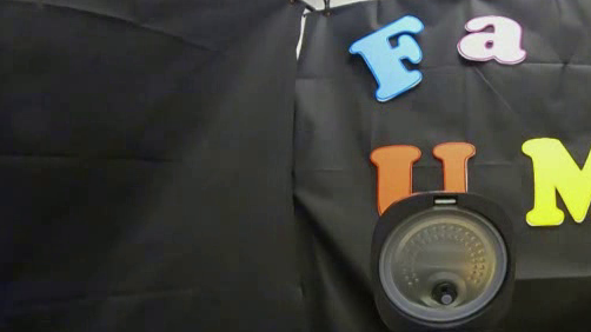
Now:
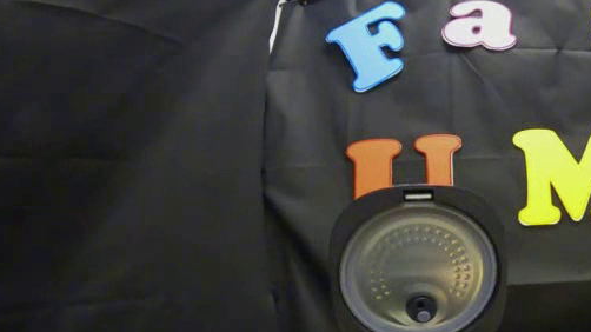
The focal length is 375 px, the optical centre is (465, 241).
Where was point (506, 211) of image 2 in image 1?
[515, 213]
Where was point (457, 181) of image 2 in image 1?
[471, 186]
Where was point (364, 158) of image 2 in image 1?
[386, 163]
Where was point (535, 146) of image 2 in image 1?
[541, 154]
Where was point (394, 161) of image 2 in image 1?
[414, 166]
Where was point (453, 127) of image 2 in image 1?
[467, 136]
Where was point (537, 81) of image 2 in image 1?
[545, 93]
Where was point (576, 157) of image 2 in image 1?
[579, 164]
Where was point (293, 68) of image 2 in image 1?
[319, 77]
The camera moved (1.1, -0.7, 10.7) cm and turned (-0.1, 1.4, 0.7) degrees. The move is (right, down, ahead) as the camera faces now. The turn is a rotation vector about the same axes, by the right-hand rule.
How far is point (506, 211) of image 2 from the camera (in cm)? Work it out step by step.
Match in image 1: (515, 213)
Lens distortion: small
Corrected for the turn = (515, 213) rotated by (0.1, -1.4, -0.7) degrees = (505, 212)
Disparity in x = 505 - 506 = -1 px, too small to triangulate
Depth ≈ 100.6 cm
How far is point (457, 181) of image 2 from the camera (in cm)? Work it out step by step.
Match in image 1: (471, 186)
Lens distortion: too large to triangulate
Depth ≈ 100.6 cm
